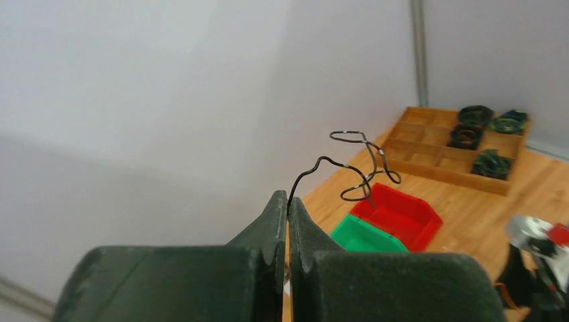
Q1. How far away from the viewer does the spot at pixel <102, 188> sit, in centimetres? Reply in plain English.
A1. The range from the camera to the spot at pixel <102, 188> is 59.4 centimetres.

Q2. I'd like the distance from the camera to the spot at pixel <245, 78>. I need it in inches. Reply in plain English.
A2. The z-distance from the camera to the spot at pixel <245, 78> is 26.5 inches.

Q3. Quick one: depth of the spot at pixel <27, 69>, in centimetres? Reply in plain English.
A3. The spot at pixel <27, 69> lies at roughly 45.7 centimetres from the camera.

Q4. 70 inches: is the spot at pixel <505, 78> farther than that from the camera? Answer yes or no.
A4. no

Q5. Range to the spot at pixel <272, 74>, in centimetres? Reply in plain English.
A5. From the lens, the spot at pixel <272, 74> is about 70.4 centimetres away.

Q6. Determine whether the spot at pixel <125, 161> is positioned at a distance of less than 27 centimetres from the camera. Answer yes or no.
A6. no

